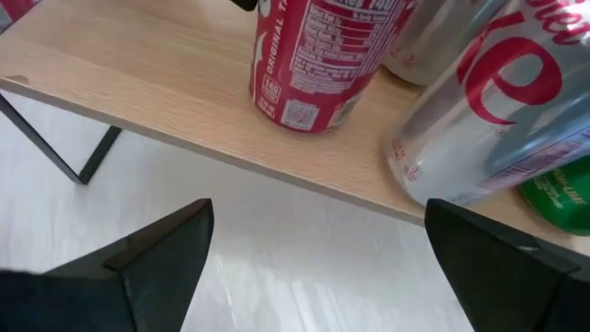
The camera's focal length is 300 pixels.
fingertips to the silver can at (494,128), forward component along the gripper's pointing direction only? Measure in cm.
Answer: 1.8 cm
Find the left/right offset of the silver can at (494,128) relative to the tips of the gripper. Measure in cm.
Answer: right by 6.8 cm
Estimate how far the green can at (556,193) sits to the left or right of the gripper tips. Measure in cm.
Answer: right by 14.1 cm
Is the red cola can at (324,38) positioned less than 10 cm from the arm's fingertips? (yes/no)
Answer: yes
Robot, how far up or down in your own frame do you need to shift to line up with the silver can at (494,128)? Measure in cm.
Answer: up by 2.9 cm
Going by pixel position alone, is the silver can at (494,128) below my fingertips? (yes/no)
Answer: no
